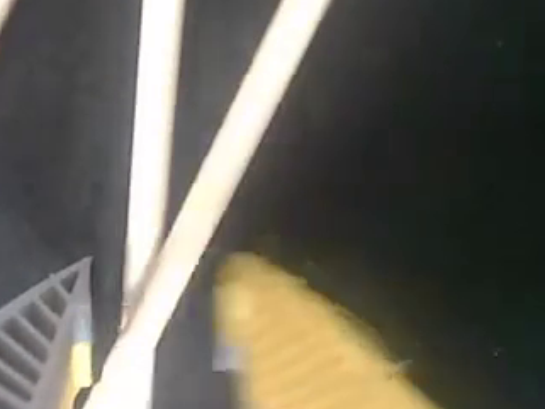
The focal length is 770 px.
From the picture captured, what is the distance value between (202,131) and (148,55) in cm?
1.6

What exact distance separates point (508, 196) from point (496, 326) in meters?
0.024

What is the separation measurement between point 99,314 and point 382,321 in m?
0.051

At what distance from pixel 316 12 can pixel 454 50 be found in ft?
0.073

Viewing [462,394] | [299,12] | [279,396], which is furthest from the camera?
[462,394]

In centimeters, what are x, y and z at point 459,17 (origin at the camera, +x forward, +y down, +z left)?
(12.3, -2.9, -2.9)

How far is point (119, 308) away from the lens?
0.139 metres

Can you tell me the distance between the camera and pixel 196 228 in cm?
13.2

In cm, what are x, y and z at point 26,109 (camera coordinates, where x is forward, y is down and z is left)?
(12.6, -1.6, 4.2)

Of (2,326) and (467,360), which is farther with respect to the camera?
(467,360)

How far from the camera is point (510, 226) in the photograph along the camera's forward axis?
0.136m

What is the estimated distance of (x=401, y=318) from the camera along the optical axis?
14.1 cm

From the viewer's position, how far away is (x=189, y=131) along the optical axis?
129mm

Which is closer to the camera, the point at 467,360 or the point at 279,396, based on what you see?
the point at 279,396

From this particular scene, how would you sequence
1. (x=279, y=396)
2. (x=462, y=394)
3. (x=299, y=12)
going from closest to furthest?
(x=279, y=396) → (x=299, y=12) → (x=462, y=394)

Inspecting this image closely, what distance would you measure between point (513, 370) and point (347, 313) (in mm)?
31

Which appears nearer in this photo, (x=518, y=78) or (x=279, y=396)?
(x=279, y=396)

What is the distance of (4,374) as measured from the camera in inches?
3.89

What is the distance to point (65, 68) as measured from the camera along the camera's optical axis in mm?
124

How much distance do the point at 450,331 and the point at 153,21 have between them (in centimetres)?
7.5

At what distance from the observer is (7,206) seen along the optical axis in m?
0.132

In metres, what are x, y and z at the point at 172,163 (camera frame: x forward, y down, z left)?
(0.130, -0.007, 0.017)

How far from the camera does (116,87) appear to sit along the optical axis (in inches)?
4.95
